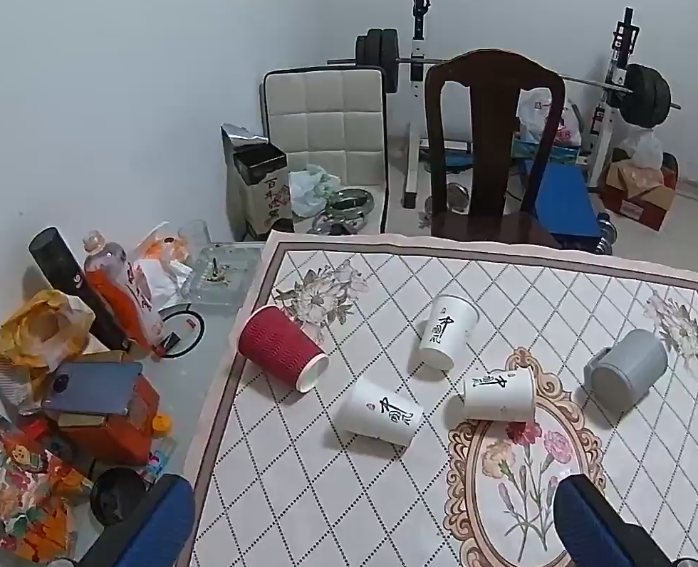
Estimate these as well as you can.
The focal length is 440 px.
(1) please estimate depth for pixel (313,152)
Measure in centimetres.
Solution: 147.2 cm
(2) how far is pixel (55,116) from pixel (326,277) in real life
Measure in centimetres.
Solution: 54.9 cm
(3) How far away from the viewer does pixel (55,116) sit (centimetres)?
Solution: 55.0 cm
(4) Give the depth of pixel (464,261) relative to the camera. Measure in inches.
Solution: 29.6 in
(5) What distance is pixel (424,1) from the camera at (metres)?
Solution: 1.694 m
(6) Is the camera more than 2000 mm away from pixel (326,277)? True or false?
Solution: false
